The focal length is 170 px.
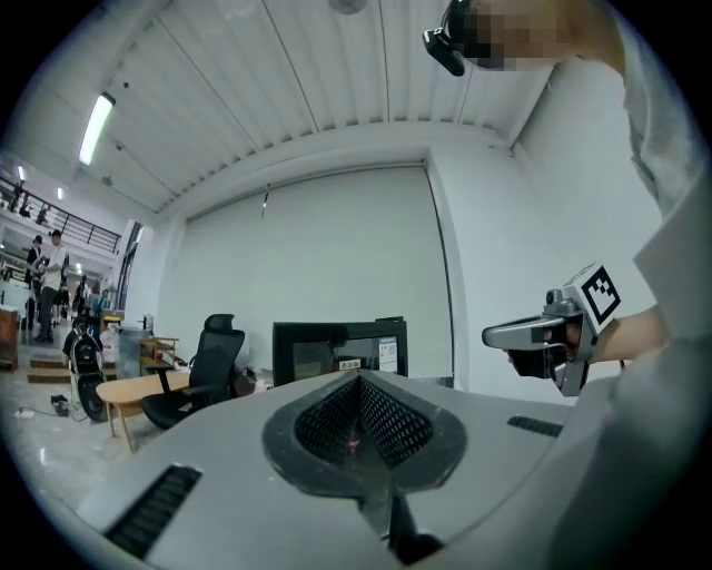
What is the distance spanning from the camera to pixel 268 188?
1642 mm

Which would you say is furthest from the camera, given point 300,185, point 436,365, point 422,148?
point 300,185

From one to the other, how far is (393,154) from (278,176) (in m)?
1.215

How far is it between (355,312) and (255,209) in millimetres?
1587

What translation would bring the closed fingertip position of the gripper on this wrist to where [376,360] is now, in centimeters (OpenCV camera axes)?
(5.2, 14.7, 32.7)

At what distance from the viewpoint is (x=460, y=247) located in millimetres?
1022

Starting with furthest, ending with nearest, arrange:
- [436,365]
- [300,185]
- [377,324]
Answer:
1. [300,185]
2. [436,365]
3. [377,324]

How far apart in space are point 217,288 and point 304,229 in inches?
45.81

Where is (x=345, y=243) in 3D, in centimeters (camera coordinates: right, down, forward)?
(-7.7, -36.7, 137.4)

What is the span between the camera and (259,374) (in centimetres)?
124.4

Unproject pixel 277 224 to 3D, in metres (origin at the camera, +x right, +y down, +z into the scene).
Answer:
(-0.767, -0.627, 1.535)

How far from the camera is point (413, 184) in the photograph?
1.380 m

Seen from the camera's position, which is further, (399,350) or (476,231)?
(476,231)

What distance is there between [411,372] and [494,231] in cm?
121.8

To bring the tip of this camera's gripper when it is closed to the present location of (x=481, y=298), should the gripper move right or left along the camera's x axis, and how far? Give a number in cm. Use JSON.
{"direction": "right", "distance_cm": 80.8}

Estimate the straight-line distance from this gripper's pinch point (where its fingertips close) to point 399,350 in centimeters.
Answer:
41.5

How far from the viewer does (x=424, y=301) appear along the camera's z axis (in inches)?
47.04

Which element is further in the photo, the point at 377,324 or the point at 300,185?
the point at 300,185

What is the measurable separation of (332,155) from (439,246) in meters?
1.303

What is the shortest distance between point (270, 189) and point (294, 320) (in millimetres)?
1491

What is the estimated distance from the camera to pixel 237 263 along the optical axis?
1540 mm

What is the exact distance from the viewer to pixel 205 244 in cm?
170.7

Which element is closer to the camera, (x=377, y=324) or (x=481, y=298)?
(x=377, y=324)

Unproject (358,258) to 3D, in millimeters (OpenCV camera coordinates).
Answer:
(33, -227, 1332)

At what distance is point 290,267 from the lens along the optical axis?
4.656ft

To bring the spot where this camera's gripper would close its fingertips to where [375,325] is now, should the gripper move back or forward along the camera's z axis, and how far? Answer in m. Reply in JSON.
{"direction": "forward", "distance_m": 0.344}

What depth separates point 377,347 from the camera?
0.445 metres
